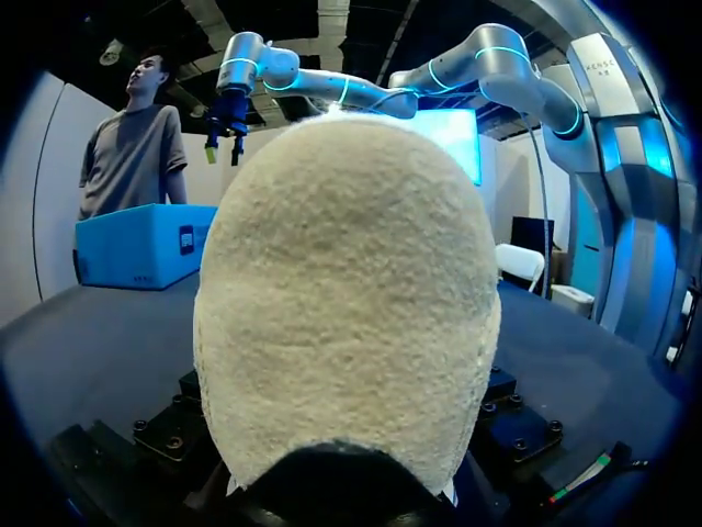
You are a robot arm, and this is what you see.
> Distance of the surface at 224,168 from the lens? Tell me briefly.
It's 223.7 centimeters away.
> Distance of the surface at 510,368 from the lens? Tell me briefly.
It's 14.3 centimeters away.
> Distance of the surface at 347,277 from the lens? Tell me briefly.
It's 4.2 centimeters away.
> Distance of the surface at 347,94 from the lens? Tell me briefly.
It's 53.6 centimeters away.
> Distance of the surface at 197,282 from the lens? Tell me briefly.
It's 34.7 centimeters away.
